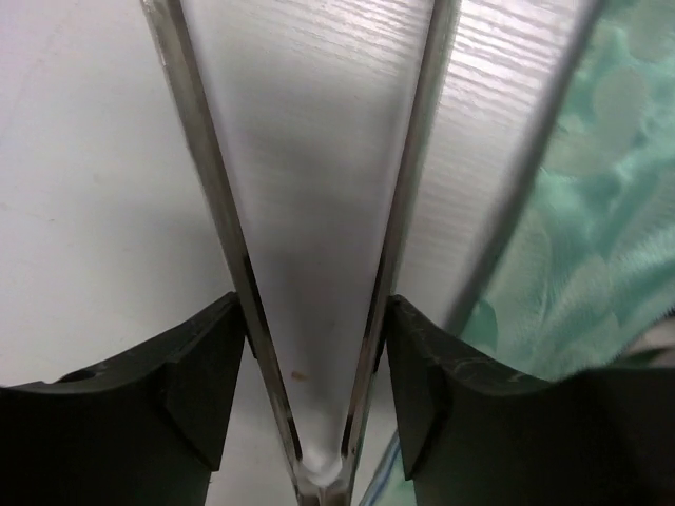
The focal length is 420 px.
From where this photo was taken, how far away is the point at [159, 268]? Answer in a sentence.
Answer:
The depth of the point at [159, 268] is 0.156 meters.
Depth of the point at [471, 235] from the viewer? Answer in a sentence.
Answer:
Along the camera's viewing axis, the point at [471, 235] is 0.141 meters out.
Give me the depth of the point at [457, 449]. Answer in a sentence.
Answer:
Along the camera's viewing axis, the point at [457, 449] is 0.066 meters out.
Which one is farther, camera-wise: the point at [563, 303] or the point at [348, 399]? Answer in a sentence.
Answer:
From the camera's viewpoint, the farther of the point at [563, 303] and the point at [348, 399] is the point at [348, 399].
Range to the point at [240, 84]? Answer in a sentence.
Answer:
The estimated depth of the point at [240, 84] from the camera is 0.129 meters.
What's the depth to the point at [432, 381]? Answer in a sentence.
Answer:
The distance between the camera and the point at [432, 381] comes out to 0.081 meters.
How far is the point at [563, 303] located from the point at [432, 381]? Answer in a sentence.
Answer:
The distance of the point at [563, 303] from the point at [432, 381] is about 0.087 meters.
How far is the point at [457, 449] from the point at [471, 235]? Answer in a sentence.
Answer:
The actual distance between the point at [457, 449] and the point at [471, 235] is close to 0.088 meters.
